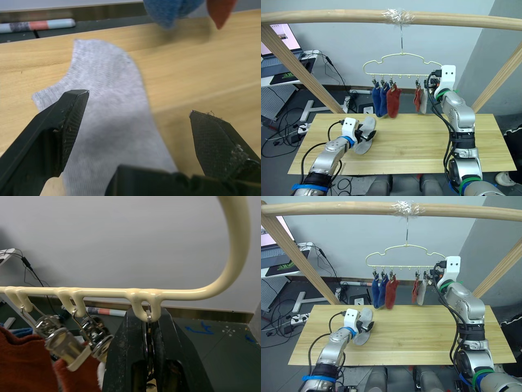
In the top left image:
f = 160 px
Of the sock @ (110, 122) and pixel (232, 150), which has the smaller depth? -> pixel (232, 150)
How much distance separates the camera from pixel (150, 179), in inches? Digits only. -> 2.1
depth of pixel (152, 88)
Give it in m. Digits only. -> 0.163
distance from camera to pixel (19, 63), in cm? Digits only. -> 16.3
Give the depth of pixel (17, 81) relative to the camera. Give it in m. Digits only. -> 0.152
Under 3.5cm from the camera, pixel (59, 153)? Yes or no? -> no
